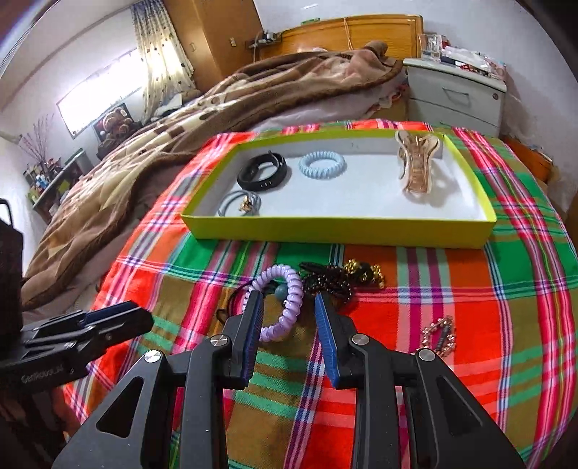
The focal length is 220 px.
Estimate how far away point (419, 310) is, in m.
0.12
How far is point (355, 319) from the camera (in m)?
0.13
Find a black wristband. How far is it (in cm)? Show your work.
Pixel: (247, 173)
Opposite edges: (237, 182), (286, 164)
Span in the image = sqrt((286 - 237)**2 + (182 - 164)**2) = 52 px
Physical span ~ 5.8 cm
Depth = focal length * physical span / span in the image = 220 * 5.8 / 52 = 24.5 cm
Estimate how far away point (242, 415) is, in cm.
10.6
